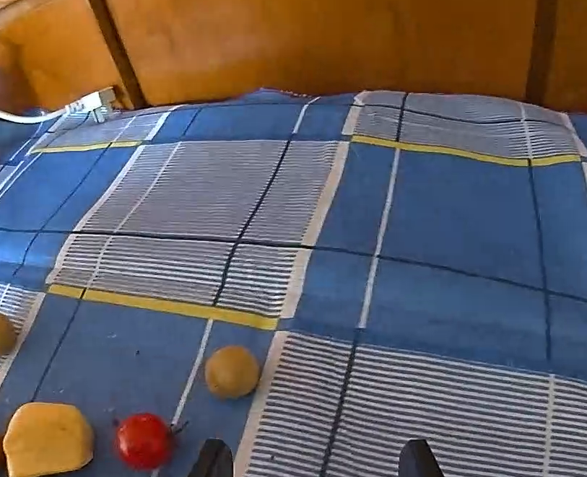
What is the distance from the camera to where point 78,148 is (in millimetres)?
394

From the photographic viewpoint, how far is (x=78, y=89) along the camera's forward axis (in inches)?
17.63

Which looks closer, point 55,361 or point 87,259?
point 55,361

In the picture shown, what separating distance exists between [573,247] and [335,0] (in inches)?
10.25

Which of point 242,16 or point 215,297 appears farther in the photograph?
point 242,16

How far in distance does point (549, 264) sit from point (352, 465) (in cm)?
15.2

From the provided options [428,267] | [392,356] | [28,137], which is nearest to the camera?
[392,356]

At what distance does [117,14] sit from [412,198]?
0.335m

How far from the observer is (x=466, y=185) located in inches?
10.53

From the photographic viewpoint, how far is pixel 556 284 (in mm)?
207

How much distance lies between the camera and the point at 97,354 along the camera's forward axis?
226mm

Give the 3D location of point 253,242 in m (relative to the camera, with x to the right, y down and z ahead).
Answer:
(-0.023, 0.002, 0.258)

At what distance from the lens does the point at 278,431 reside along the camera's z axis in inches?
7.07

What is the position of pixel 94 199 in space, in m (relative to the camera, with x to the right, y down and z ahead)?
(-0.155, -0.036, 0.326)

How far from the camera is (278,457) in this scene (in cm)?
17.1

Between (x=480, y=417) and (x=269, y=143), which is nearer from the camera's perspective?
(x=480, y=417)

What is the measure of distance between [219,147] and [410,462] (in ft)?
0.936

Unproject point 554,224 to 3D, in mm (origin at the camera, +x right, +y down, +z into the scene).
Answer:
(154, -15, 234)

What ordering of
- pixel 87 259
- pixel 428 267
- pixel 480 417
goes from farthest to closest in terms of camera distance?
pixel 87 259
pixel 428 267
pixel 480 417

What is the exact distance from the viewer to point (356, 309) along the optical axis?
0.707 ft

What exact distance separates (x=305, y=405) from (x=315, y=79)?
0.983 ft

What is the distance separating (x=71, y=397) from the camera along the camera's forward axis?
8.23 inches

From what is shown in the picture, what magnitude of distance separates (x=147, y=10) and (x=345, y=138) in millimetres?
234
